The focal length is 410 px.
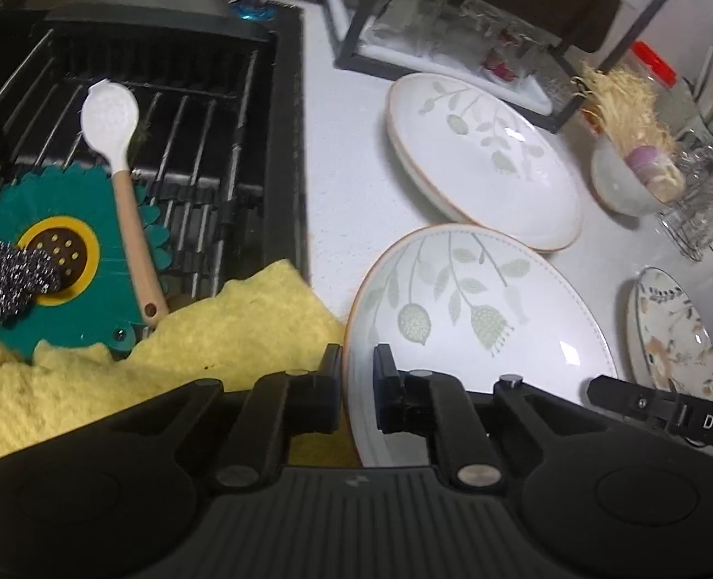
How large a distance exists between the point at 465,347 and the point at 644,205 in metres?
0.304

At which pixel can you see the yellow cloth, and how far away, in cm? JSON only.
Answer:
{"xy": [141, 369], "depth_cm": 18.2}

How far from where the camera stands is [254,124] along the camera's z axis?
273 millimetres

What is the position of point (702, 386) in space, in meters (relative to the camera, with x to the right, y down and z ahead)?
(0.363, 0.112, 0.311)

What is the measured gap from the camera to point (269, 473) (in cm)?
6.3

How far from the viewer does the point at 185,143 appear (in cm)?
33.1

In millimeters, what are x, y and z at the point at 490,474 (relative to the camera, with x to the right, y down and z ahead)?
(22, 32, 62)

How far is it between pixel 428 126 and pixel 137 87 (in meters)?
0.286

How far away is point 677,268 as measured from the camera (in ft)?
1.424

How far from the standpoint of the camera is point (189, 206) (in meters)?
0.303

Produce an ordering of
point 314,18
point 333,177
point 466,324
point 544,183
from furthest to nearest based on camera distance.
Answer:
1. point 314,18
2. point 544,183
3. point 333,177
4. point 466,324

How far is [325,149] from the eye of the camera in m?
0.272

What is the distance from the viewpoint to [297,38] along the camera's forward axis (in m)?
0.335

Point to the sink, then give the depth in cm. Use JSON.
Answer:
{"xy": [283, 144], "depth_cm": 26.3}

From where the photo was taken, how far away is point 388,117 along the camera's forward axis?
266 millimetres

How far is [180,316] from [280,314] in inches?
2.14

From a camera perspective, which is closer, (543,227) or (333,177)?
(333,177)

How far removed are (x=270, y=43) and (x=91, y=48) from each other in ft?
0.586

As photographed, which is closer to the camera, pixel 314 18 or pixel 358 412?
pixel 358 412
